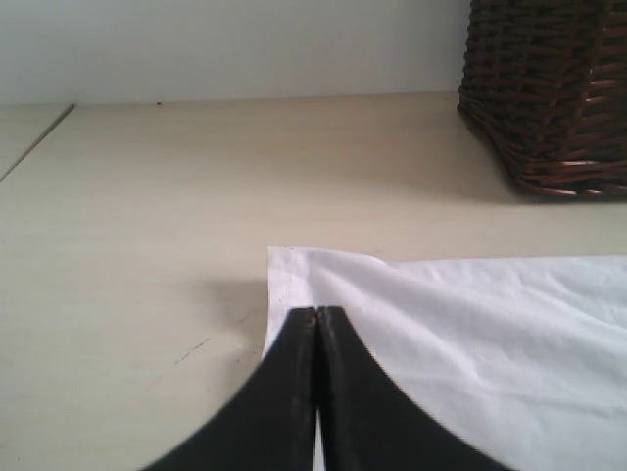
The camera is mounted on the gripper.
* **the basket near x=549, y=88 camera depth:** 0.403m.
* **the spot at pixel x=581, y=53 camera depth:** 0.368m.
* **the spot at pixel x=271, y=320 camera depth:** 0.317m.
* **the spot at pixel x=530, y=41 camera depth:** 0.420m.
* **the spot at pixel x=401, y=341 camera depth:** 0.301m.
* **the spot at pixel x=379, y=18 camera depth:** 0.623m.
